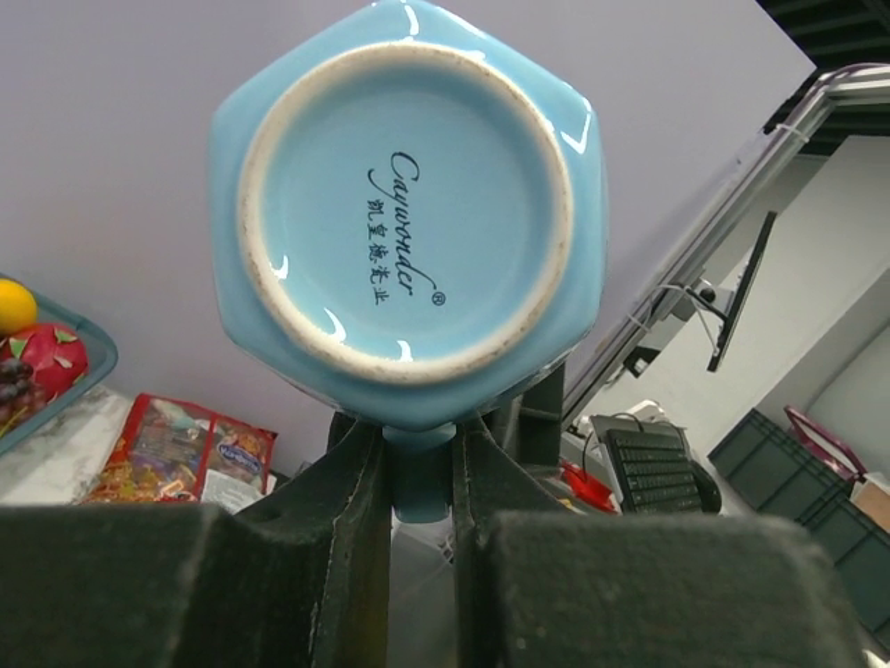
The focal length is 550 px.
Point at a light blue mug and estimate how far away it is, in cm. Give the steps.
Location: (409, 174)
Edge pixels: (232, 93), (579, 340)
Size in the image = √((579 - 232)² + (340 - 93)²) = 426 px
Actual size ≈ 7.3 cm
Distance from the camera = focal length · actual size / size in the image = 550 · 7.3 / 426 = 9.4 cm
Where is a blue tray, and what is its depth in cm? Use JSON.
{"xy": [100, 347], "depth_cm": 72.5}
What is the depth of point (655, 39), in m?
0.700
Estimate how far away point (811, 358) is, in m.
2.645
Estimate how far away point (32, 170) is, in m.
0.709
